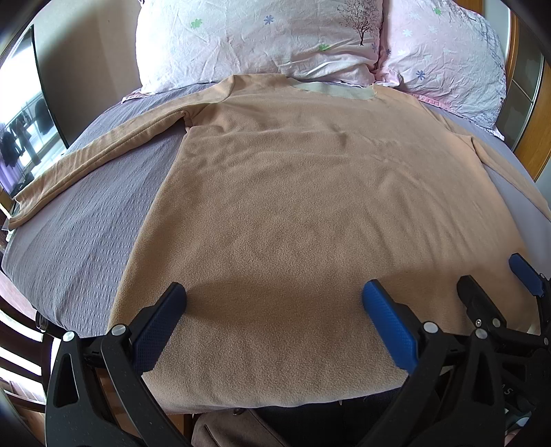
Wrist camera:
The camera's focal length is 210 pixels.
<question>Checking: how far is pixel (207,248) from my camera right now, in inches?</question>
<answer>I'd estimate 5.0 in.</answer>
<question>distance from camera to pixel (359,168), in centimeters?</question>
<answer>Depth: 17.2 cm.</answer>
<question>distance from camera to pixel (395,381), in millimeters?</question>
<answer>Roughly 76 mm from the viewpoint.</answer>
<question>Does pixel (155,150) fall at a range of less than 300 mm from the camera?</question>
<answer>yep</answer>
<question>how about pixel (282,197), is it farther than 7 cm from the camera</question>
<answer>yep</answer>
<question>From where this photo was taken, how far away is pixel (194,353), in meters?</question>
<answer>0.089 m from the camera.</answer>
